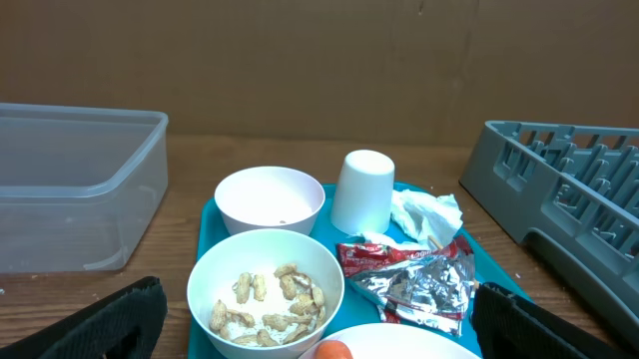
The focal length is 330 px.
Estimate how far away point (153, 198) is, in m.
0.37
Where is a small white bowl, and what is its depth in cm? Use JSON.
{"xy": [270, 197], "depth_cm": 40.2}
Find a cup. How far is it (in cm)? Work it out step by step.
Location: (360, 212)
Edge pixels: (358, 232), (367, 149)
Span in pixels = sqrt((367 - 358)^2 + (232 - 149)^2) = 83 px
Real span ≈ 9.7 cm
Distance = focal length * real span / span in pixels = 330 * 9.7 / 83 = 38.6 cm
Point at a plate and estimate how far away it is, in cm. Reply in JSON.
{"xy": [380, 339], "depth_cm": 24.5}
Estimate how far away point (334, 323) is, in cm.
27.6
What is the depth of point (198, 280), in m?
0.25
